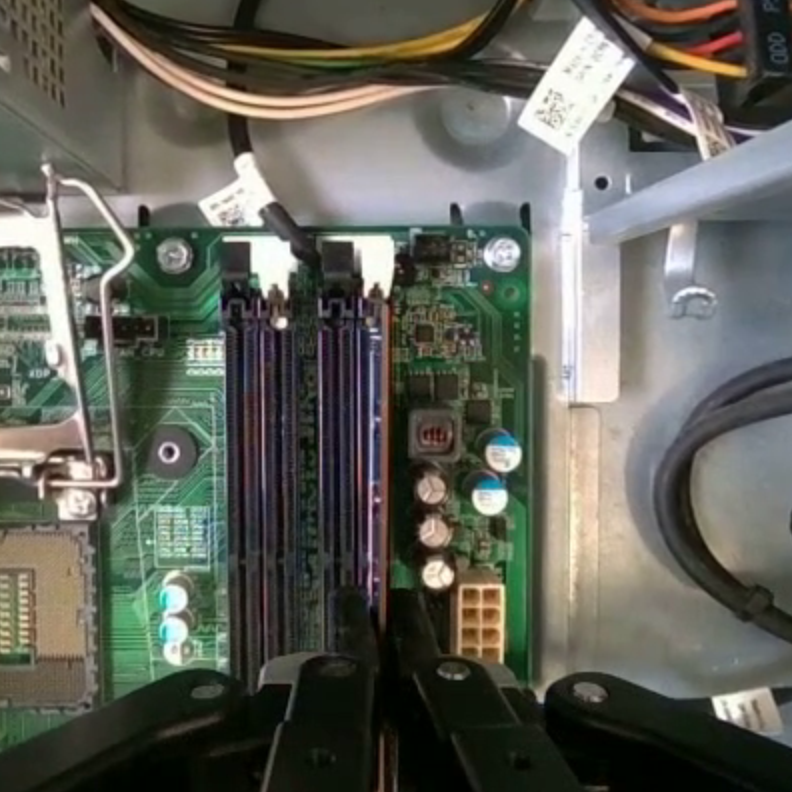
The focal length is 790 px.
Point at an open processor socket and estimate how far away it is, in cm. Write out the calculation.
Location: (3, 611)
Opposite edges: (5, 530), (5, 704)
Size in pixels = 704 - 530 = 174 px
Actual size ≈ 4.0 cm
Distance = focal length × actual size / size in pixels = 790 × 4.0 / 174 = 18.2 cm
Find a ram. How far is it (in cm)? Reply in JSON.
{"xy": [377, 459], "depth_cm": 16.4}
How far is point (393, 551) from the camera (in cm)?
17.2
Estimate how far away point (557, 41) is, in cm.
17.8
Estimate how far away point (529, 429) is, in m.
0.177
